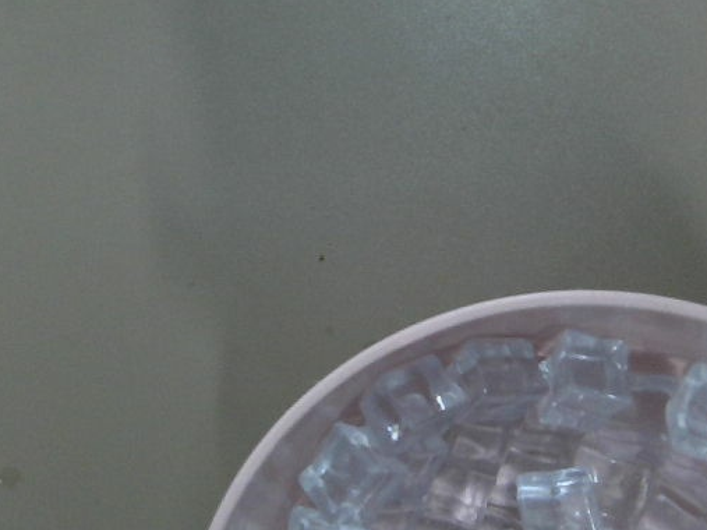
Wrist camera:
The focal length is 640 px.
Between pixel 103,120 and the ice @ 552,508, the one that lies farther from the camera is pixel 103,120.
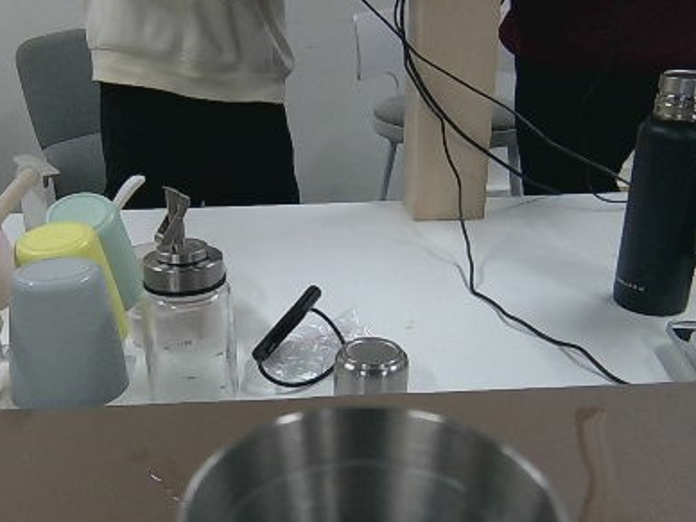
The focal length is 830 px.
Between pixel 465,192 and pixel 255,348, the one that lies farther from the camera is pixel 465,192.
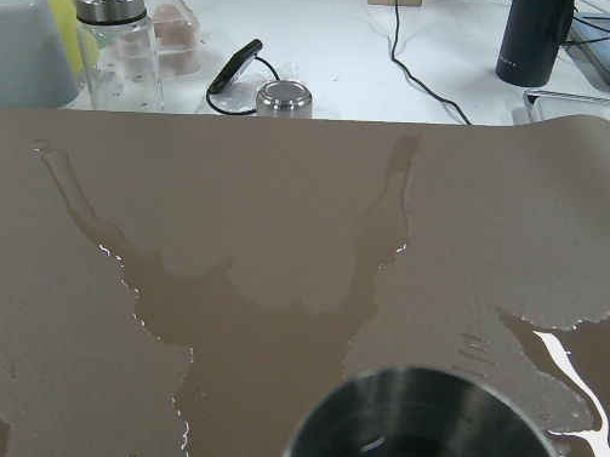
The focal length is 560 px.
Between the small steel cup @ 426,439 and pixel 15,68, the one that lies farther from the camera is pixel 15,68.
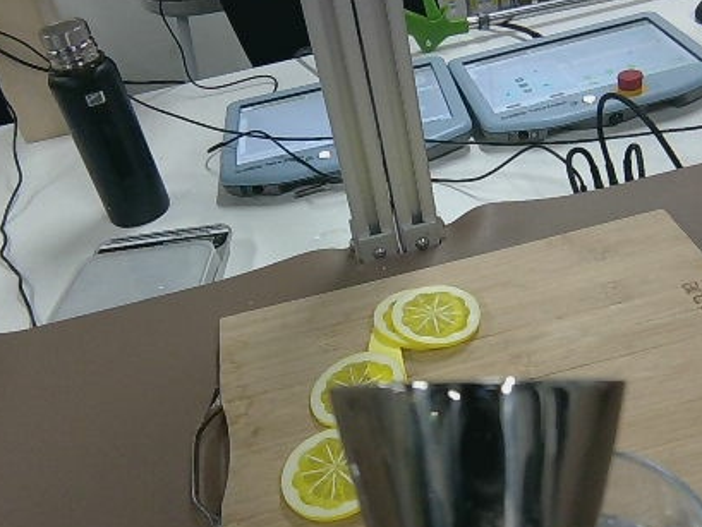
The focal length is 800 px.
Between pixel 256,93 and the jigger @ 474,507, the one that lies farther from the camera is pixel 256,93.
